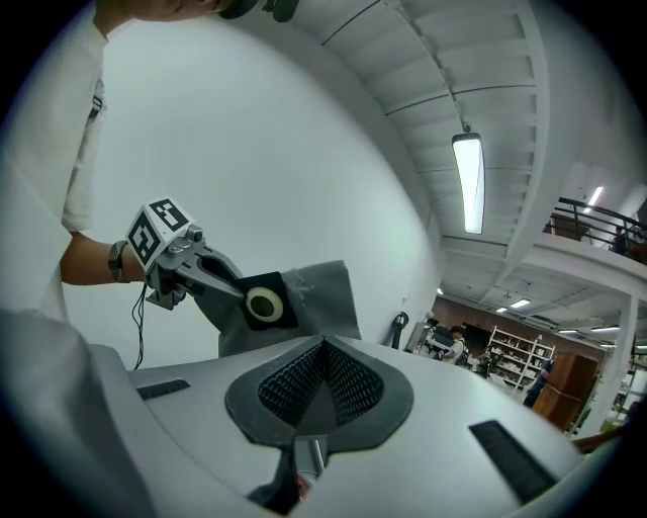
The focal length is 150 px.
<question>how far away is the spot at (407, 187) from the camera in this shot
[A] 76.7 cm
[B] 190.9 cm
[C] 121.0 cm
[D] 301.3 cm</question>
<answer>[C] 121.0 cm</answer>
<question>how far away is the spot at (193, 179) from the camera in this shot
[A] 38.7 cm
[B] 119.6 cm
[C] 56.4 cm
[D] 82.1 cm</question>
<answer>[A] 38.7 cm</answer>
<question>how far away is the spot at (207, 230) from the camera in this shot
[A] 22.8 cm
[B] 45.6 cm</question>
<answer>[B] 45.6 cm</answer>
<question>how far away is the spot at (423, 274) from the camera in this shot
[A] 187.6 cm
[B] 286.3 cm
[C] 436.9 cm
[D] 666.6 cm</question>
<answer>[A] 187.6 cm</answer>
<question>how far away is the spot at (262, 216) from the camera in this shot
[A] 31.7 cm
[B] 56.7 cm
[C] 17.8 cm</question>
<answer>[B] 56.7 cm</answer>
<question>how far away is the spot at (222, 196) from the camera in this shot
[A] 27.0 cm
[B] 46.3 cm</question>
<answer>[B] 46.3 cm</answer>
